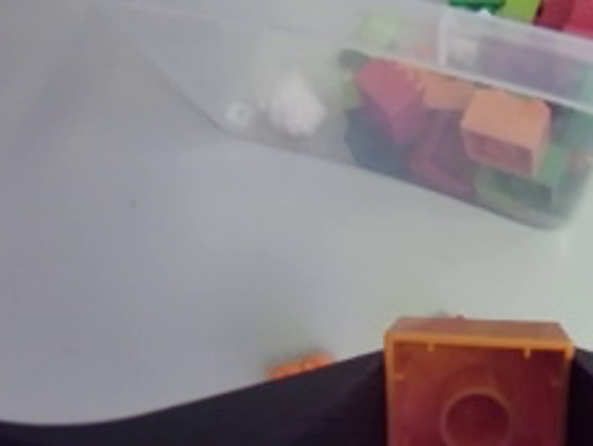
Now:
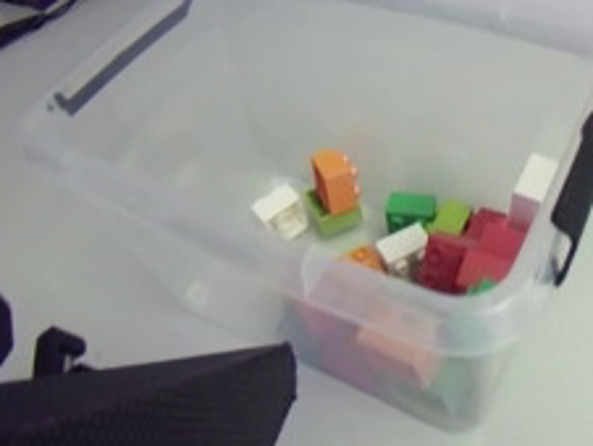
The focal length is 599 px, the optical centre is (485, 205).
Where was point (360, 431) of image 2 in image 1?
[444, 241]
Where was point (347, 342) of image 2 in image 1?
[448, 131]
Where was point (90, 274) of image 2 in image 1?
[113, 120]
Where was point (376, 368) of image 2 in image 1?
[473, 164]
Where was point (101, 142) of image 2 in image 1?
out of view
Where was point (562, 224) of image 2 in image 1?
out of view
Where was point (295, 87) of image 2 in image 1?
out of view
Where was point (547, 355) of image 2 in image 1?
out of view
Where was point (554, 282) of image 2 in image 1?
out of view
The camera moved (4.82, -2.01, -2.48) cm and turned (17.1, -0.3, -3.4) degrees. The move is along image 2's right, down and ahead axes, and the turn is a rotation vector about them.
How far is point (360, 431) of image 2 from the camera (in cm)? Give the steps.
Match in image 1: (444, 241)
Lens distortion: too large to triangulate
Depth by eye ≈ 32.3 cm
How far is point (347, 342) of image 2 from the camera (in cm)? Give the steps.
Match in image 1: (448, 131)
Lens distortion: small
Without the rotation = (448, 131) rotated by (-17.1, 0.3, 3.4) degrees = (450, 309)
Shift in x = 450 - 347 = 103 px
Pixels from centre = 450 - 485 = -35 px
Depth = (focal length · move right - pixels from centre · move ahead) / shift = (599 · 4.82 - (-35) · (-2.48)) / 103 = (2887.18 - 86.8) / 103 = 2800.38 / 103 = 27.2 cm
